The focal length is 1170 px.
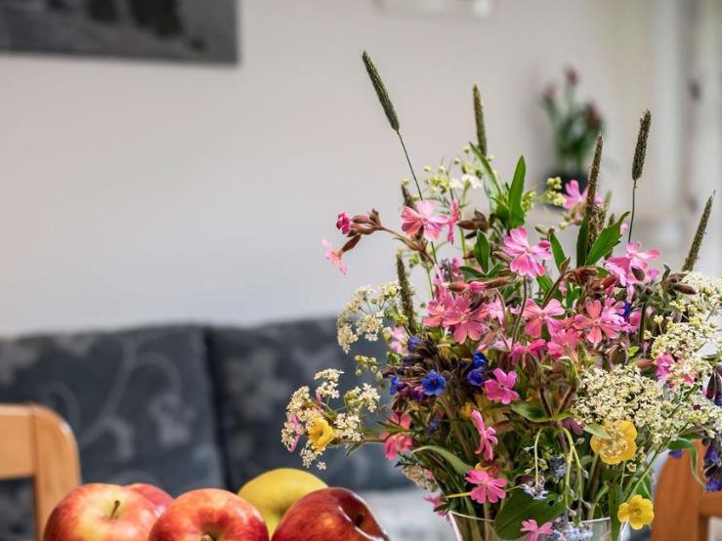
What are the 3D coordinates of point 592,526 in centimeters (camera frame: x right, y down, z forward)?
(16, 18, 81)

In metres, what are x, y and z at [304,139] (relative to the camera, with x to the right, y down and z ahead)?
(-0.17, -0.38, 3.45)

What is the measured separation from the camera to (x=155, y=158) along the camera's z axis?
3.18 m

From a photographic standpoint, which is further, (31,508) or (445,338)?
(31,508)

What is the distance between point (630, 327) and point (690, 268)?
0.10 meters

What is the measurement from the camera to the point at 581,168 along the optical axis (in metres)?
3.89

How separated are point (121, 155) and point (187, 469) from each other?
0.90 metres

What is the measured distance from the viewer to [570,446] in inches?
30.4

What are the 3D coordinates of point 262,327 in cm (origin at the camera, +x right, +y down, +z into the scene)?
(-26, 15, 303)

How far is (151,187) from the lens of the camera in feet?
10.4

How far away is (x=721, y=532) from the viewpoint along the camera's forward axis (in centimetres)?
390

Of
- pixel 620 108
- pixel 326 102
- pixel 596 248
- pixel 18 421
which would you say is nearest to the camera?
pixel 596 248

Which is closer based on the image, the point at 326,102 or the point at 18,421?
the point at 18,421

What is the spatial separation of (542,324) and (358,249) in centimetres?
279

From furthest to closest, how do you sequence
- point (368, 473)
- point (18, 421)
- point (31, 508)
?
point (368, 473), point (31, 508), point (18, 421)

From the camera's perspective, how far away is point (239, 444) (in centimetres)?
285

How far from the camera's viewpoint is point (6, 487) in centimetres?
250

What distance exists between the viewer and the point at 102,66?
309cm

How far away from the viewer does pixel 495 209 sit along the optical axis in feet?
2.78

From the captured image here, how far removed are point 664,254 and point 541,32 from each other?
2.91 feet

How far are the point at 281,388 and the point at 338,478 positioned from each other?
27 cm

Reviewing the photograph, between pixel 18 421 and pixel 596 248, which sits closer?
pixel 596 248

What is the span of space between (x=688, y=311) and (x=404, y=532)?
195 cm
